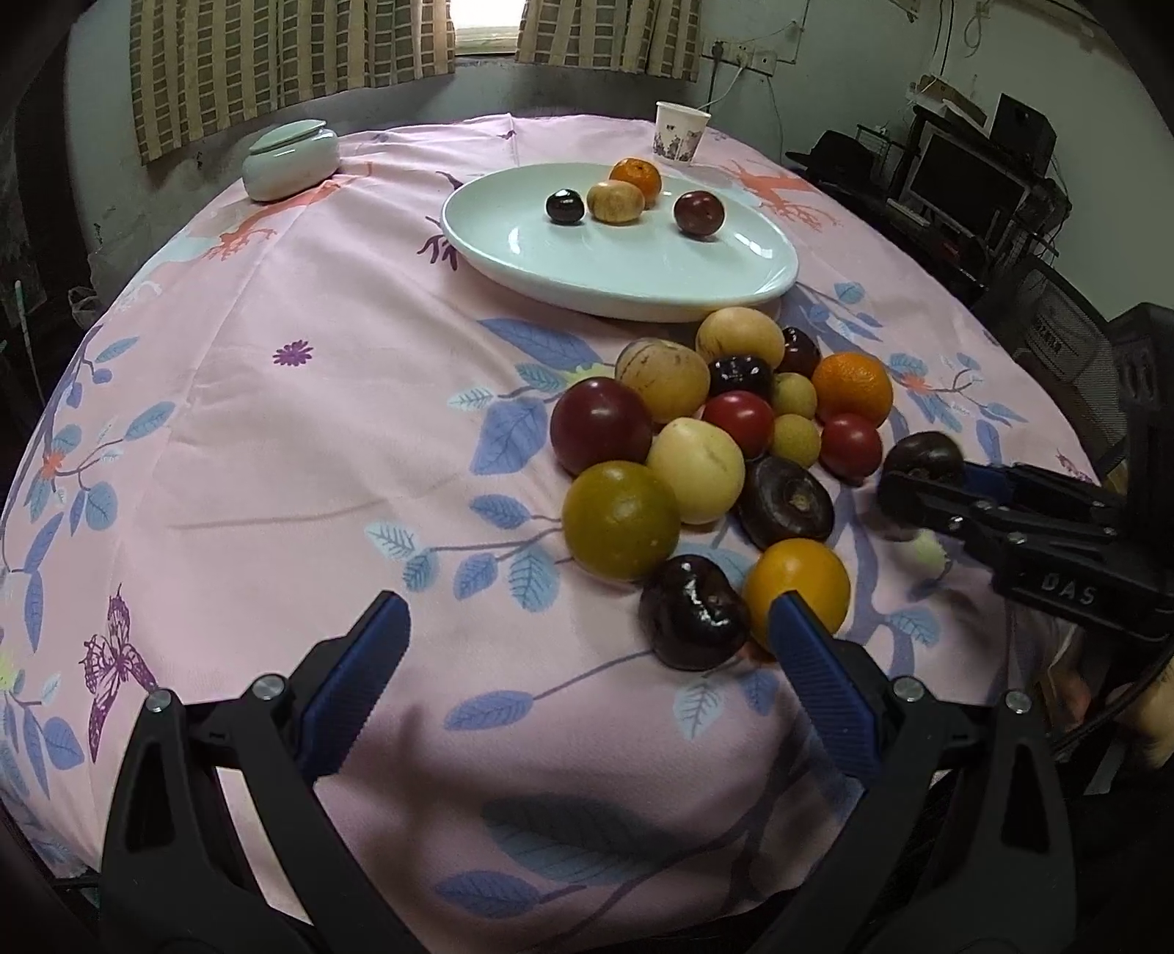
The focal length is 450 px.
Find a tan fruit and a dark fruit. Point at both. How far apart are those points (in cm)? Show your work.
Tan fruit: pixel (666, 372), depth: about 17.9 cm
Dark fruit: pixel (695, 617), depth: about 12.2 cm
Offset across the image: about 8.2 cm
Depth offset = 17.9 - 12.2 = 5.7 cm
Total distance = sqrt(offset across the image^2 + depth offset^2) = sqrt(8.2^2 + 5.7^2) = 10.0 cm
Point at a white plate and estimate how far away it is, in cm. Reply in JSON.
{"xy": [642, 269], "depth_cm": 28.4}
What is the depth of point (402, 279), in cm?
26.1
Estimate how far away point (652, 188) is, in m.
0.338
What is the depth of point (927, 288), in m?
0.352
